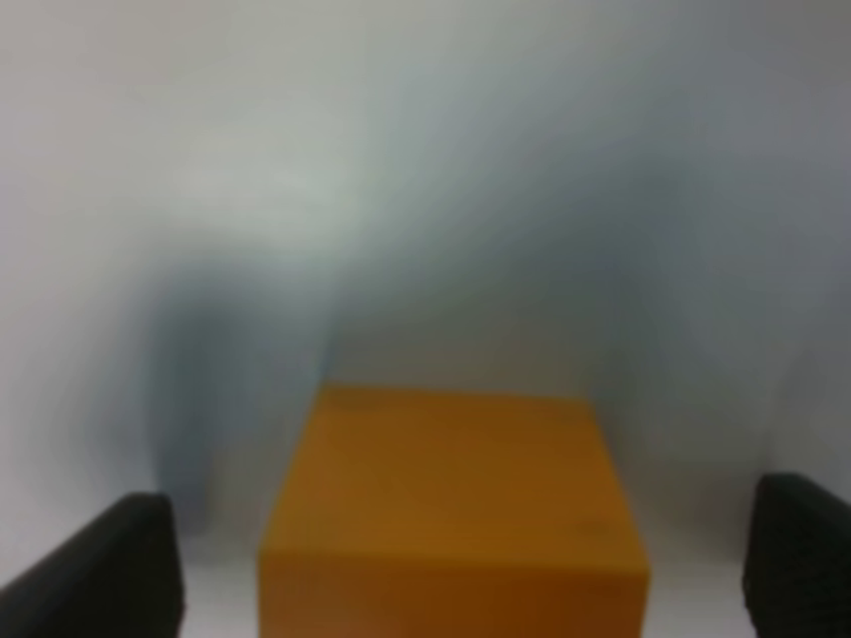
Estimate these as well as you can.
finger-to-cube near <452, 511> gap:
25 millimetres
